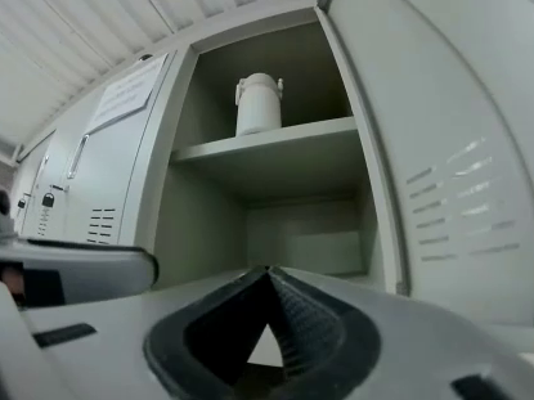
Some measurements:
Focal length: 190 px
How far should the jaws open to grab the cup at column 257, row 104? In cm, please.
In reality, the cup at column 257, row 104 is 7.1 centimetres wide.
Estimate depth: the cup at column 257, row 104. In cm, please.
The z-distance from the camera to the cup at column 257, row 104 is 27.8 centimetres.
